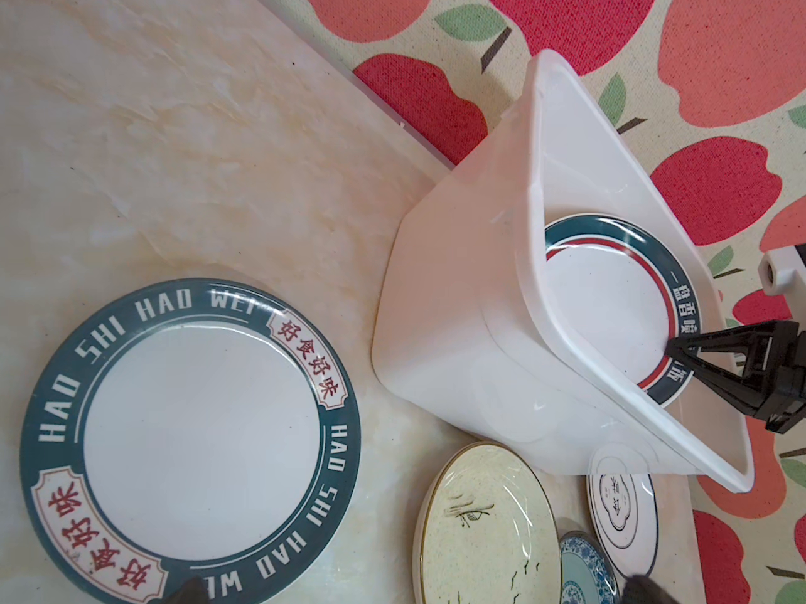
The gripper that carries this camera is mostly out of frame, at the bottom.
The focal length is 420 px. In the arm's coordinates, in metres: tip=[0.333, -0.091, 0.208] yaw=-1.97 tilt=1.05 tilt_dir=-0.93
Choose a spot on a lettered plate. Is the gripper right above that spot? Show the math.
Lettered plate: pixel (198, 435)
Spot straight below the gripper: (189, 560)
Error right in the image ≈ -0.006 m (as if seen from straight overhead; perspective puts the point's pixel right of the landing spot)
Error up in the image ≈ 0.063 m
Image right, in the arm's axes = (cos(yaw), sin(yaw)) = (cos(-1.97), sin(-1.97)) = (-0.389, -0.921)
Image up, in the arm's axes = (-sin(yaw), cos(yaw)) = (0.921, -0.389)
Move = error right × image right + error up × image up = -0.006 × (-0.389, -0.921) + 0.063 × (0.921, -0.389) = (0.060, -0.019) m
New position = tip + move = (0.333, -0.091) + (0.060, -0.019) = (0.393, -0.110) m
Length of the move = √(0.060² + (-0.019)²) = 0.063 m
Lined up (within 0.02 m)? 0.063 ≥ 0.02, so no
